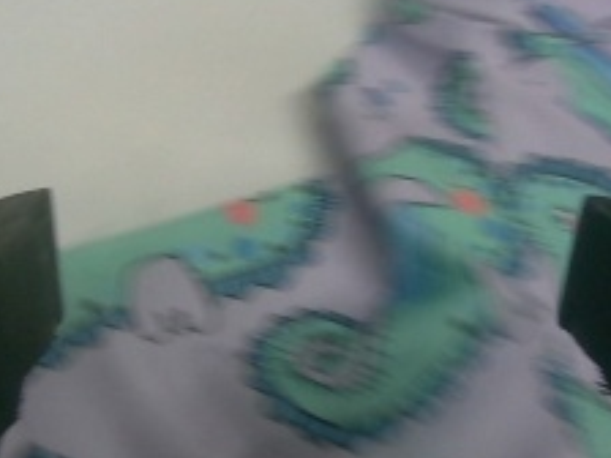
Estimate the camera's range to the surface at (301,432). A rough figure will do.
13 cm
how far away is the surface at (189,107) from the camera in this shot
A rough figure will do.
19 cm
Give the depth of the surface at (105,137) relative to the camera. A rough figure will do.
17 cm
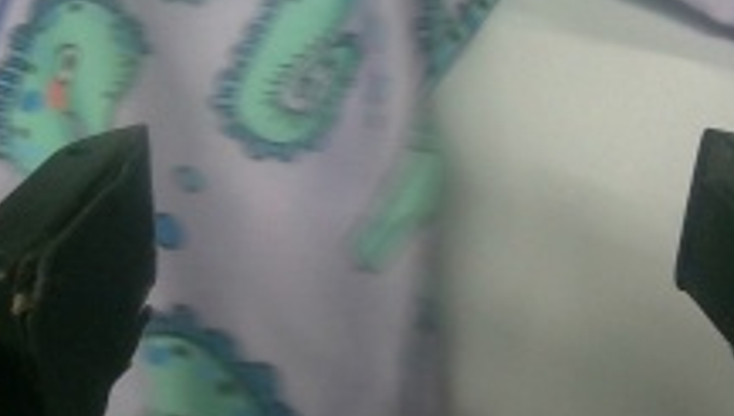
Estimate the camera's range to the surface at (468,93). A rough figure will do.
18 cm
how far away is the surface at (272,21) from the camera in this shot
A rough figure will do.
19 cm
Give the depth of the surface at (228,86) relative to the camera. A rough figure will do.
18 cm
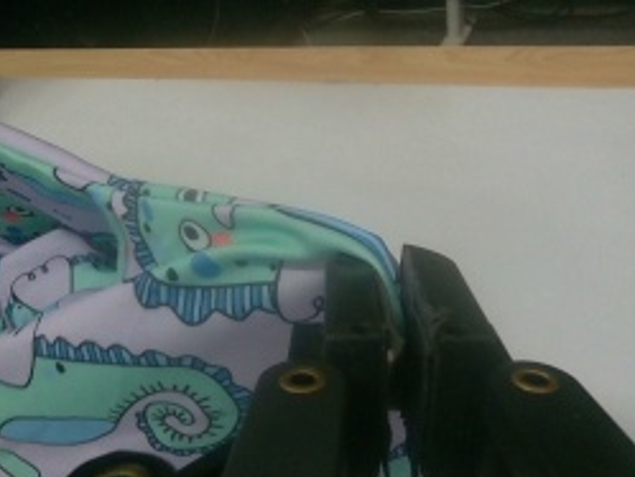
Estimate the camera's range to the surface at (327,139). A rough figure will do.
38 cm
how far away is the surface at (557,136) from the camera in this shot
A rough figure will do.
33 cm
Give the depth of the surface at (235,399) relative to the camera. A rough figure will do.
15 cm
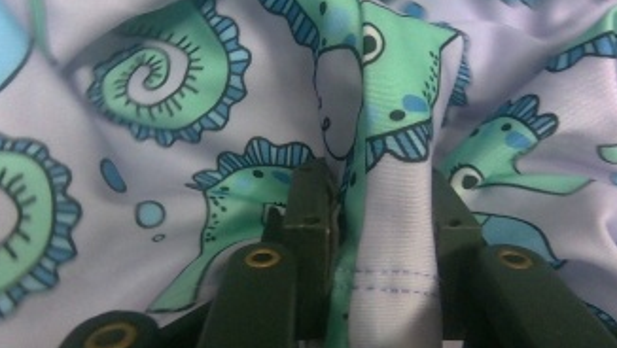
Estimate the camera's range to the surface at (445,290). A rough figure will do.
8 cm
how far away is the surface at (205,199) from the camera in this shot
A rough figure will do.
11 cm
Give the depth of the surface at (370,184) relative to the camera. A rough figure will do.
8 cm
